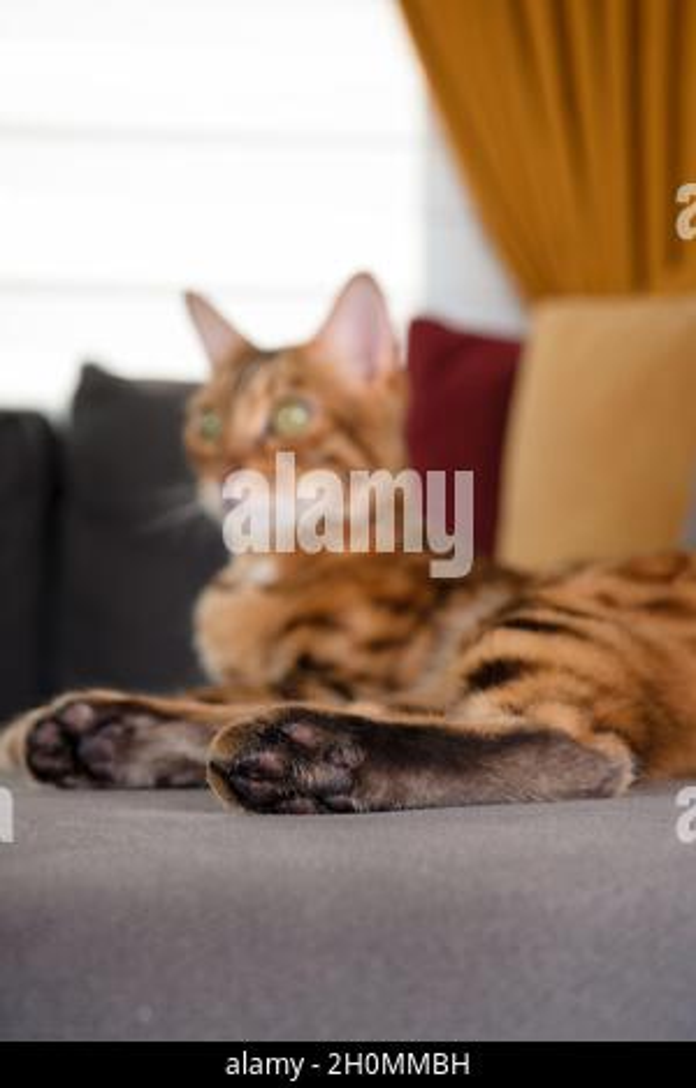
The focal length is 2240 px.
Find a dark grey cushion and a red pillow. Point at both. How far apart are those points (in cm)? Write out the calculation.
Dark grey cushion: at (128, 539), depth: about 241.6 cm
Red pillow: at (460, 411), depth: about 235.3 cm
Offset in the image plane: about 37.9 cm
Depth offset = 241.6 - 235.3 = 6.3 cm
Distance = sqrt(offset in the image plane^2 + depth offset^2) = sqrt(37.9^2 + 6.3^2) = 38.4 cm
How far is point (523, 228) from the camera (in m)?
2.85
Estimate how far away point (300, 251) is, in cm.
290.2
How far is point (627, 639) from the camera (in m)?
1.56
